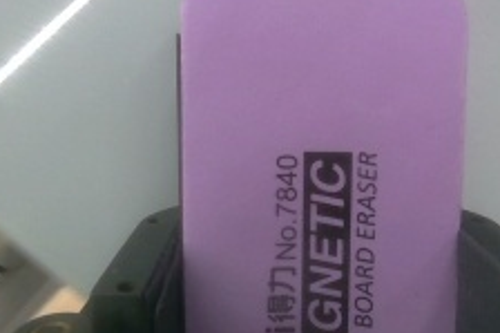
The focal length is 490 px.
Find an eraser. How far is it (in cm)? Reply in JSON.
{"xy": [322, 48], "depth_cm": 8.1}
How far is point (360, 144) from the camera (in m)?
0.08
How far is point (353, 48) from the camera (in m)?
0.08
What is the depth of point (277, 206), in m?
0.08
